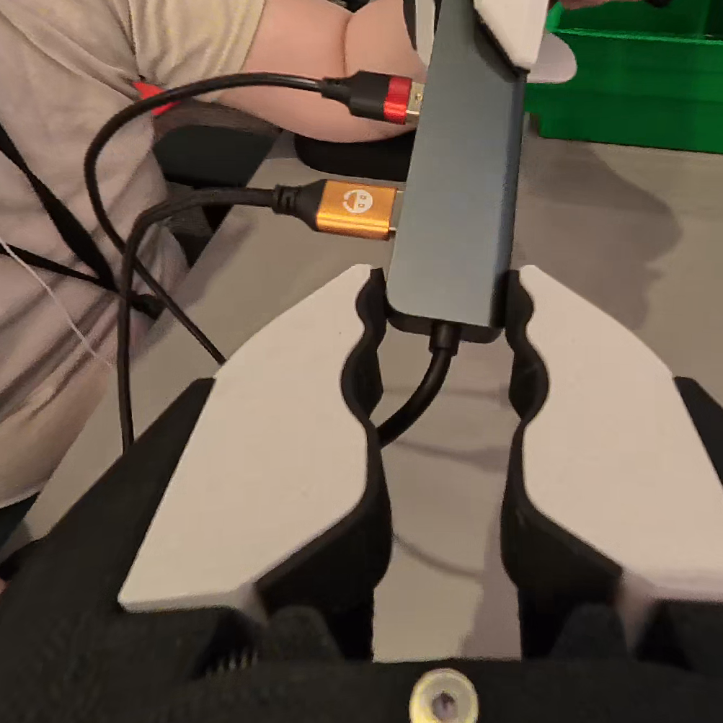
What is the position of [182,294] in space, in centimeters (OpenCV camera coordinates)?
(-12.7, -5.4, 45.4)

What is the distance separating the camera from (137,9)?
408 millimetres

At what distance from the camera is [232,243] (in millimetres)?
475

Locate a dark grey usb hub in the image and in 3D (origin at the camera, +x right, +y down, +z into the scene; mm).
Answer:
(465, 151), at (27, -54, 139)

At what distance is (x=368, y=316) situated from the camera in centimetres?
11.4

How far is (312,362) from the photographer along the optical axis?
100 mm

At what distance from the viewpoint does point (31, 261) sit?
1.418 ft

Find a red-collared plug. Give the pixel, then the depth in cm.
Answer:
(391, 98), 15.2 cm

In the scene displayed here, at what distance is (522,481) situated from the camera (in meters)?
0.075

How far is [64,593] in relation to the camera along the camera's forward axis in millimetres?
72

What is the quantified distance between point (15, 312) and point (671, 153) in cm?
50.1

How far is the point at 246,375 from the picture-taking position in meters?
0.099

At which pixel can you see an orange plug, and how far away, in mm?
[356,208], 141 mm

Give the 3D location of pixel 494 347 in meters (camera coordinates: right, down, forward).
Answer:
(0.089, -0.012, 0.371)

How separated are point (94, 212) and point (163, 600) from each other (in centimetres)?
44.9
